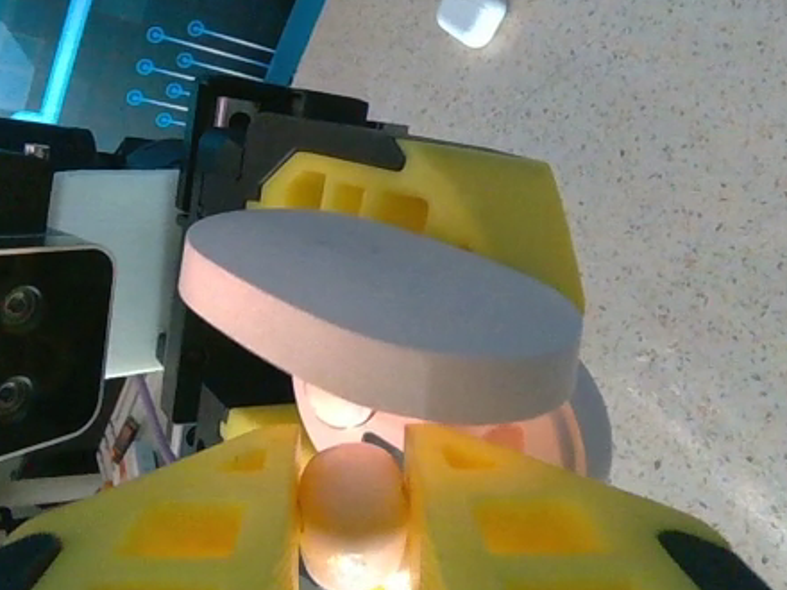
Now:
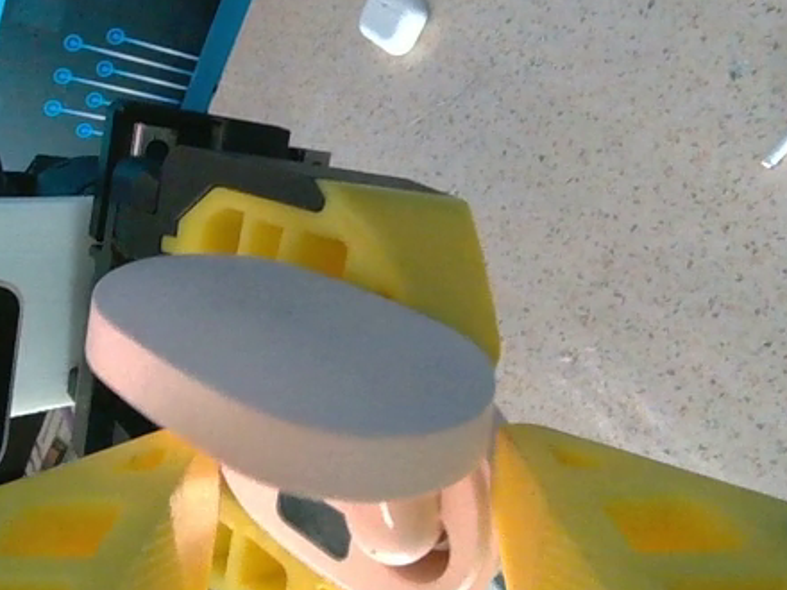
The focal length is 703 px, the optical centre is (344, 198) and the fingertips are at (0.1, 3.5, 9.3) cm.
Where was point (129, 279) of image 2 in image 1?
[219, 225]
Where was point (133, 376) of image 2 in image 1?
[225, 304]
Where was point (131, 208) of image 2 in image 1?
[216, 176]
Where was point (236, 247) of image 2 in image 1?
[319, 204]
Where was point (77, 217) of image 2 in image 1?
[164, 189]
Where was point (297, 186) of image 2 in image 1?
[378, 146]
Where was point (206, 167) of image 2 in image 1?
[289, 131]
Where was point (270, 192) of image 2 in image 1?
[352, 153]
